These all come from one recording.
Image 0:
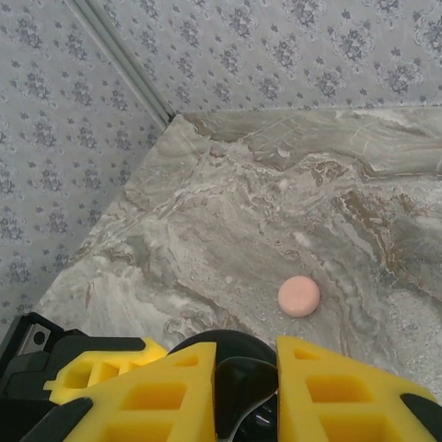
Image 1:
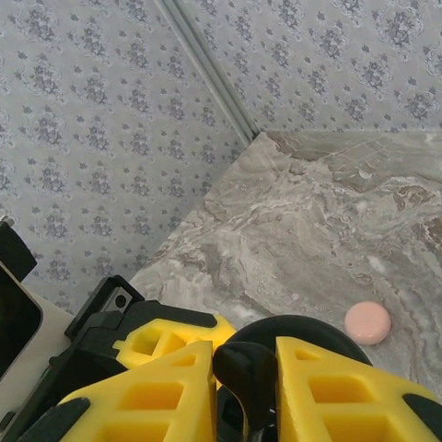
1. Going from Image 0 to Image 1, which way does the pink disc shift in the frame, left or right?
right
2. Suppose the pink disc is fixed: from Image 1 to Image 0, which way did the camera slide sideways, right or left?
right
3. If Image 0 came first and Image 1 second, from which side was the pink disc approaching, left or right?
left
